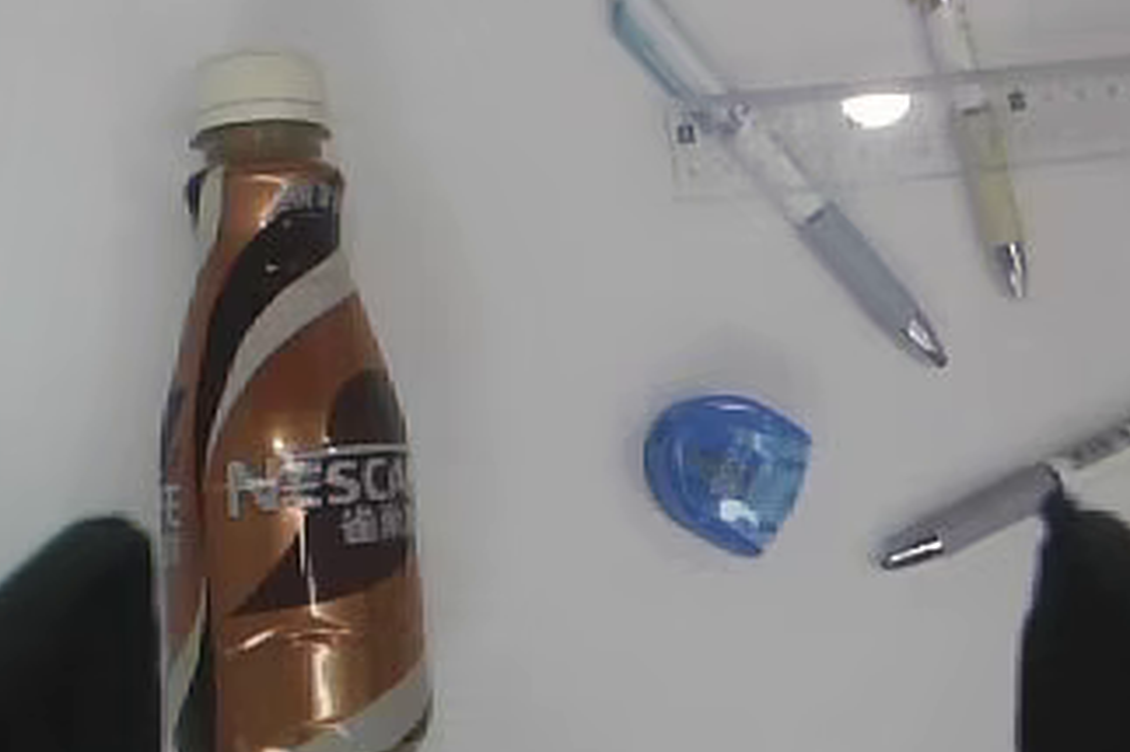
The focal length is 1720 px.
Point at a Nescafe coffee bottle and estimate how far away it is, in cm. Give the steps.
Position in the image: (295, 449)
Edges: (163, 429), (400, 407)
Size in pixels = √((400 - 163)² + (429 - 407)²) = 238 px
Actual size ≈ 5.3 cm
Distance from the camera = focal length × actual size / size in pixels = 1720 × 5.3 / 238 = 38.3 cm
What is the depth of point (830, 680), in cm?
45.4
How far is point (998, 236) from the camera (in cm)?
48.1
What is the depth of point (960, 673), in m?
0.46
